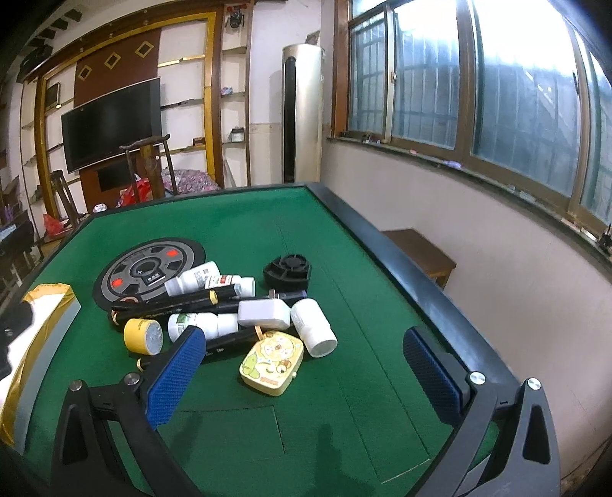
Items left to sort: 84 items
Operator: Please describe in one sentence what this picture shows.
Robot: A robotic gripper is positioned over a green-topped table holding a cluster of assorted small items, in a room with a wide window and a television.
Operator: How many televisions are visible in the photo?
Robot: There is one television visible.
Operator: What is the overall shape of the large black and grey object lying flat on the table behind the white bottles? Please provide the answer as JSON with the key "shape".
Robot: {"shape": "round"}
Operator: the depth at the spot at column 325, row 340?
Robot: Approximately 0.211 m.
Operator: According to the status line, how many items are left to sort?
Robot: There are 84 items left to sort.
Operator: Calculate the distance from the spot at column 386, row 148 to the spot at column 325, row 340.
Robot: 1.371 m or so.
